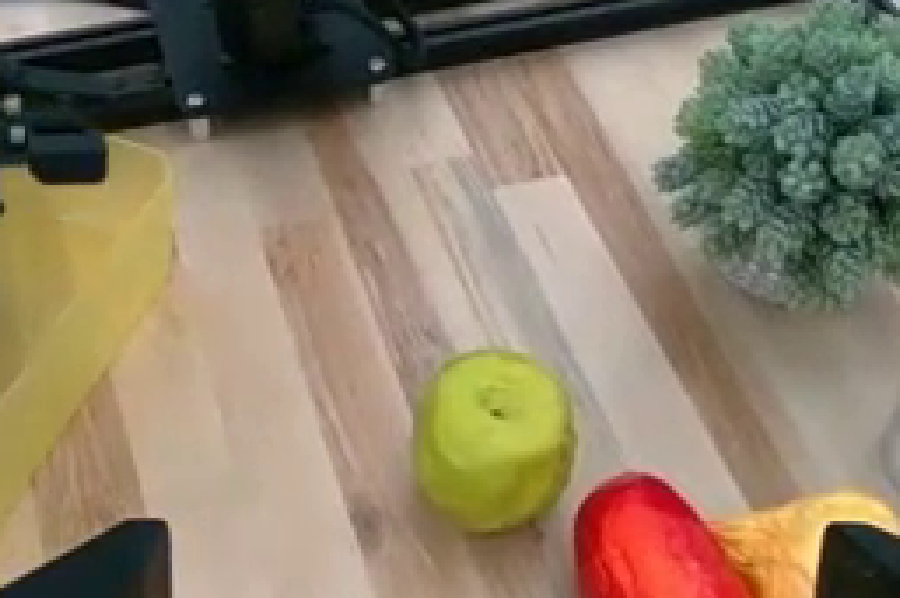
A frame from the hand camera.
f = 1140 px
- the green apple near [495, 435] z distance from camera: 461 mm.
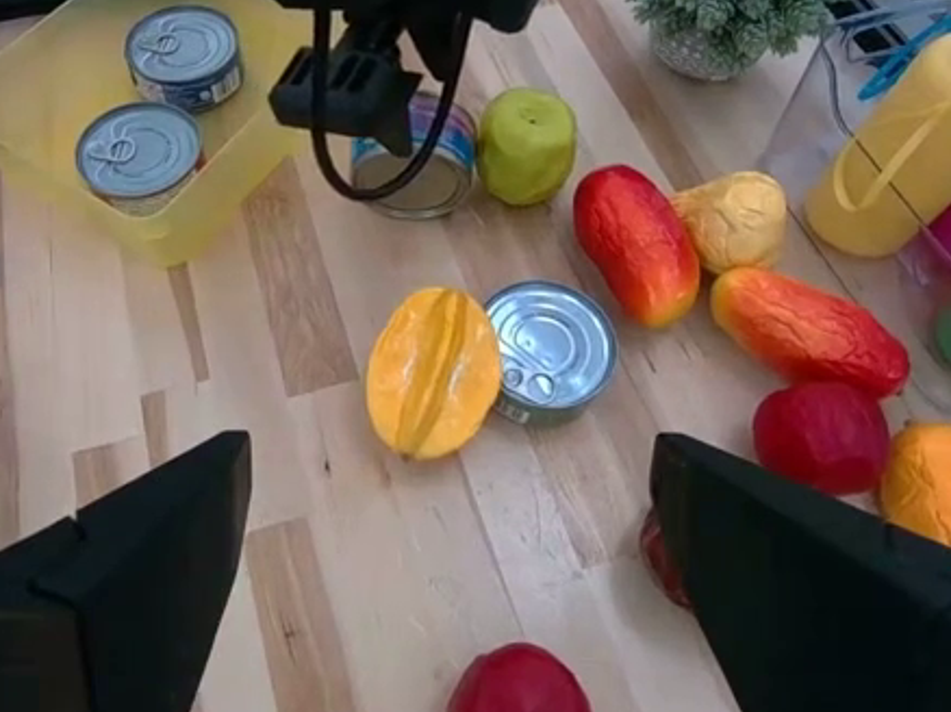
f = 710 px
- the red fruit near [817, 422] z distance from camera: 375 mm.
